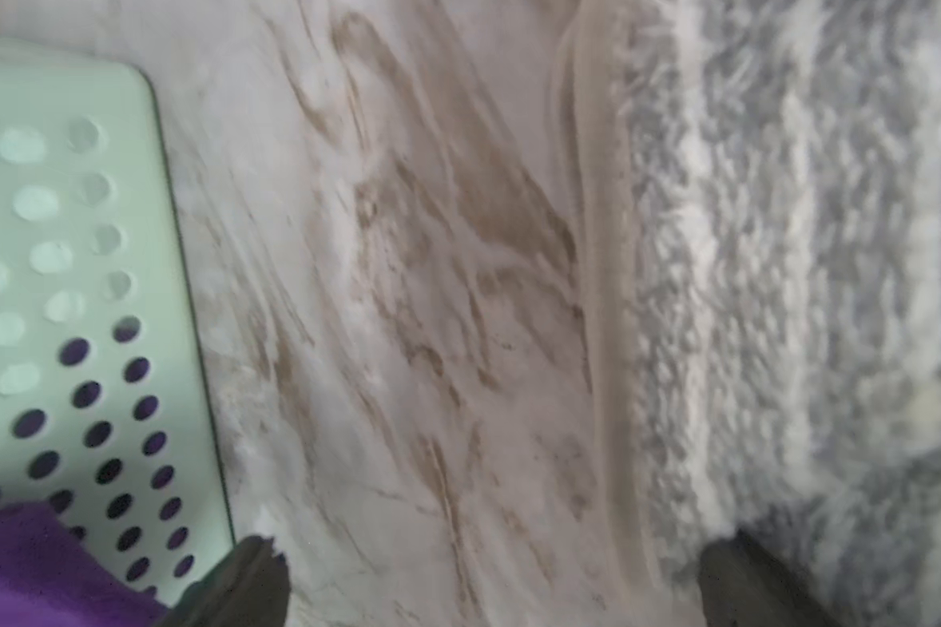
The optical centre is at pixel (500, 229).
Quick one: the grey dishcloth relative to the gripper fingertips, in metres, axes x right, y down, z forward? (0.052, -0.069, -0.030)
